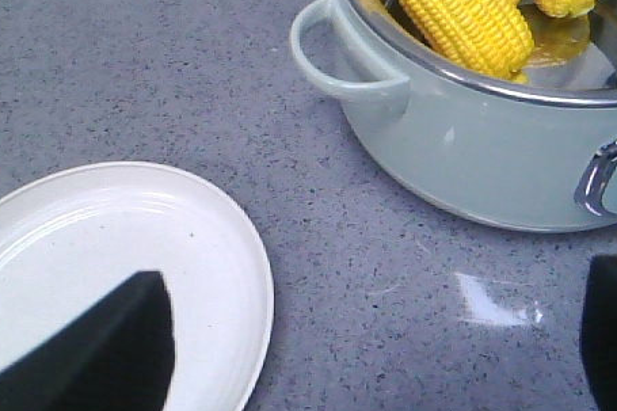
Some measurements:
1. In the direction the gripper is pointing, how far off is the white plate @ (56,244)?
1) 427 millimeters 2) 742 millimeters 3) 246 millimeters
3)
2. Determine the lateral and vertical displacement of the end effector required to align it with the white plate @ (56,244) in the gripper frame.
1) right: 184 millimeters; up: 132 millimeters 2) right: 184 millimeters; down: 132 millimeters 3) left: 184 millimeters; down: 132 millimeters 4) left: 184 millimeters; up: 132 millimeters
3)
